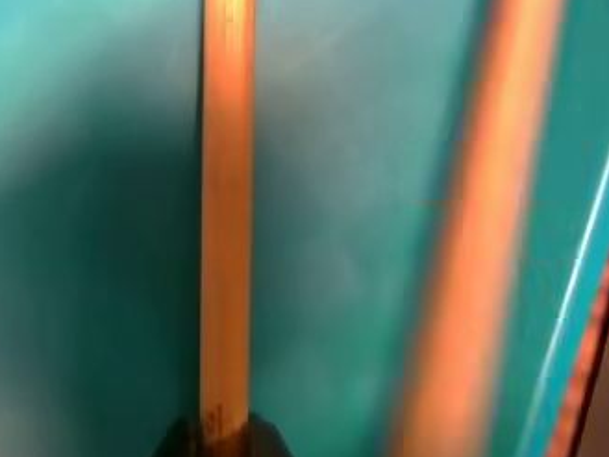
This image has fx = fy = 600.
Work out how far the spot at [221, 439] is from the camera's viewpoint. Measure in cm.
The camera depth at the spot at [221, 439] is 9.2 centimeters.
How far does the spot at [415, 369] lie from the point of view of this shot? Measure in cm.
The camera is separated from the spot at [415, 369] by 10.1 centimeters.
Please report the distance between the lens and the spot at [528, 115]. Measure in cm.
The spot at [528, 115] is at a depth of 9.9 centimeters.
